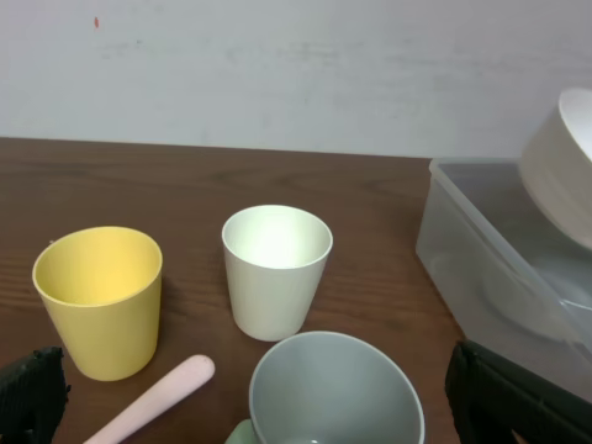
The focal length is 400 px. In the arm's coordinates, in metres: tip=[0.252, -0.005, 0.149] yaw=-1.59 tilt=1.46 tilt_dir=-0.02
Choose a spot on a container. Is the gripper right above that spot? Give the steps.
Container: pixel (543, 296)
Going straight down, the gripper lands: below the image
Error right in the image ≈ 0.170 m
Error up in the image ≈ 0.103 m
Image right, in the arm's axes = (cos(yaw), sin(yaw)) = (cos(-1.59), sin(-1.59)) = (-0.019, -1.000)
Image up, in the arm's axes = (-sin(yaw), cos(yaw)) = (1.000, -0.019)
Move = error right × image right + error up × image up = 0.170 × (-0.019, -1.000) + 0.103 × (1.000, -0.019) = (0.100, -0.172) m
Goal = tip + move = (0.252, -0.005) + (0.100, -0.172) = (0.352, -0.177) m
Distance to move = √(0.100² + (-0.172)²) = 0.199 m
Lined up (within 0.02 m)? 0.199 ≥ 0.02, so no
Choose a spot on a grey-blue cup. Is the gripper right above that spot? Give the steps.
Grey-blue cup: pixel (332, 394)
Going straight down, the gripper lands: below the image
Error right in the image ≈ 0.056 m
Error up in the image ≈ 0.072 m
Image right, in the arm's axes = (cos(yaw), sin(yaw)) = (cos(-1.59), sin(-1.59)) = (-0.019, -1.000)
Image up, in the arm's axes = (-sin(yaw), cos(yaw)) = (1.000, -0.019)
Move = error right × image right + error up × image up = 0.056 × (-0.019, -1.000) + 0.072 × (1.000, -0.019) = (0.071, -0.057) m
Goal = tip + move = (0.252, -0.005) + (0.071, -0.057) = (0.323, -0.062) m
Distance to move = √(0.071² + (-0.057)²) = 0.091 m
Lined up (within 0.02 m)? 0.091 ≥ 0.02, so no
